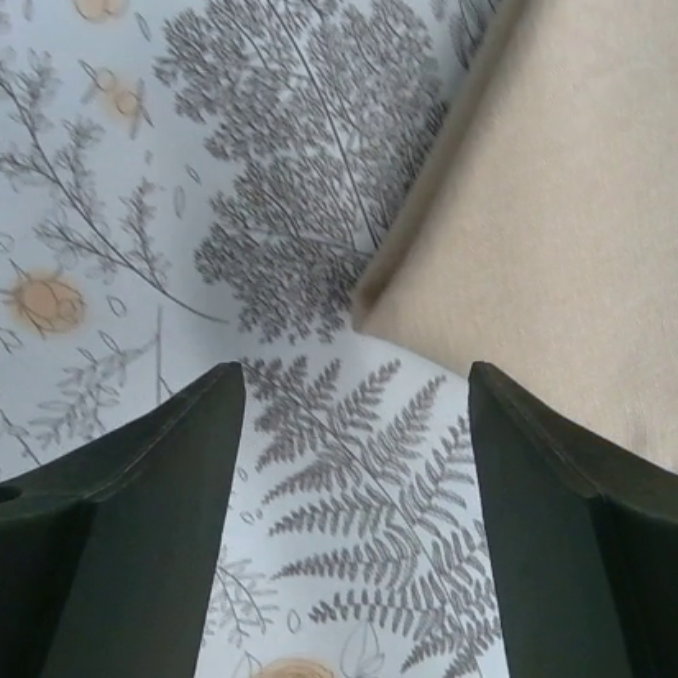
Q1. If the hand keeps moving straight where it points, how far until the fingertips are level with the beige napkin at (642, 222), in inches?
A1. 3.4

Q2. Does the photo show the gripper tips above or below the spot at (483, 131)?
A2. Below.

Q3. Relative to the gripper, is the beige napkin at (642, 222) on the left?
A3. Nope.

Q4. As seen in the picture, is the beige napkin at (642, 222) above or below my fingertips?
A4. Above.

